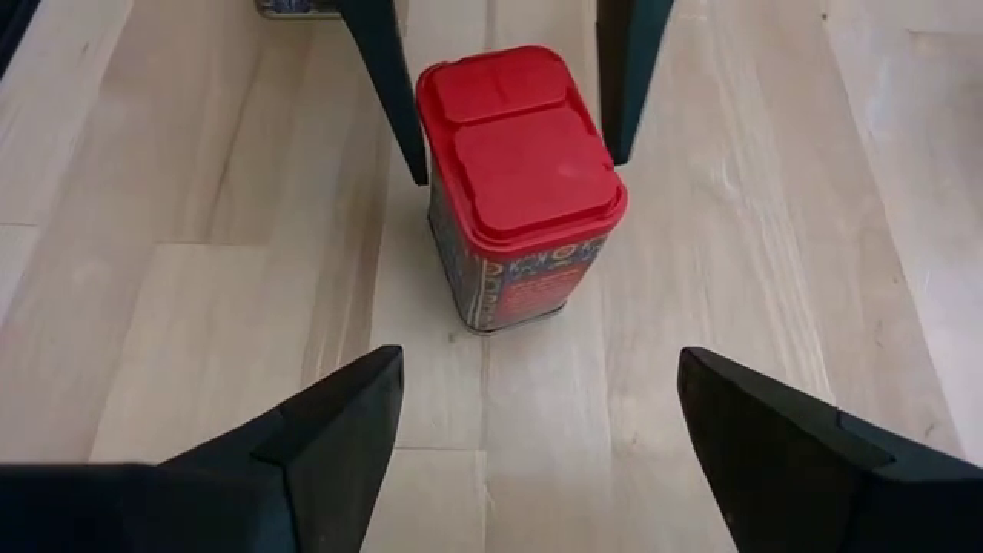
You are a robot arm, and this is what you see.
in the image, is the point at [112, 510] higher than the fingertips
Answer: no
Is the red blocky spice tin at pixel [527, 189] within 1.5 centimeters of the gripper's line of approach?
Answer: no
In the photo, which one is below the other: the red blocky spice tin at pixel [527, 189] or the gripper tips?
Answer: the gripper tips
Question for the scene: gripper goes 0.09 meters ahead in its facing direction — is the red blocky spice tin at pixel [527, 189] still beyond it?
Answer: no
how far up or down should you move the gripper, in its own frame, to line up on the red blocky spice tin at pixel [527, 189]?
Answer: up by 3.2 centimeters
